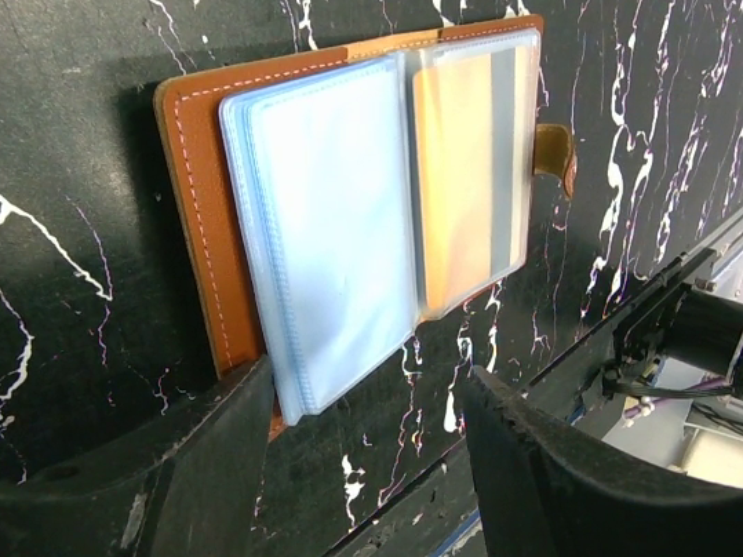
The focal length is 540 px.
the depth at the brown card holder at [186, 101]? 114 millimetres
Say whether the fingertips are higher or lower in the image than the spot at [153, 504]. higher
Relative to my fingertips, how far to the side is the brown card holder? left 38 millimetres
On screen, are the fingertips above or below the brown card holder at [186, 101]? below
